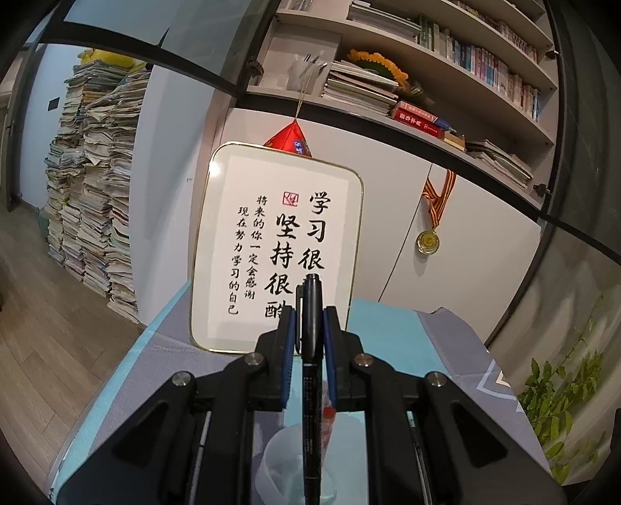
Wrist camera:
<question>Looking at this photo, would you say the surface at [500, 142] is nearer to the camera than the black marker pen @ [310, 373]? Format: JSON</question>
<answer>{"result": false}</answer>
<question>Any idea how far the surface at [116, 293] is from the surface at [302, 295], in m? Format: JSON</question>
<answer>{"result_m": 1.043}</answer>
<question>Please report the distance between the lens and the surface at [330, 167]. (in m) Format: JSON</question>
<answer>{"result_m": 0.283}</answer>
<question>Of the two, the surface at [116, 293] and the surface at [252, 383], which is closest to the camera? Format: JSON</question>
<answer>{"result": "surface at [252, 383]"}</answer>
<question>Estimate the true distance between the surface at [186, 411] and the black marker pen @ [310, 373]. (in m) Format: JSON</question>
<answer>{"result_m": 0.063}</answer>
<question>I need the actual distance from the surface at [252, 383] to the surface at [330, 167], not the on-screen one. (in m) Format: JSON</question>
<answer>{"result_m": 0.265}</answer>
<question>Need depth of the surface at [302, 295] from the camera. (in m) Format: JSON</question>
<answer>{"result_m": 0.122}</answer>
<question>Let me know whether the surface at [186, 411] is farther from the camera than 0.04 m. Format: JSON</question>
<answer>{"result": true}</answer>
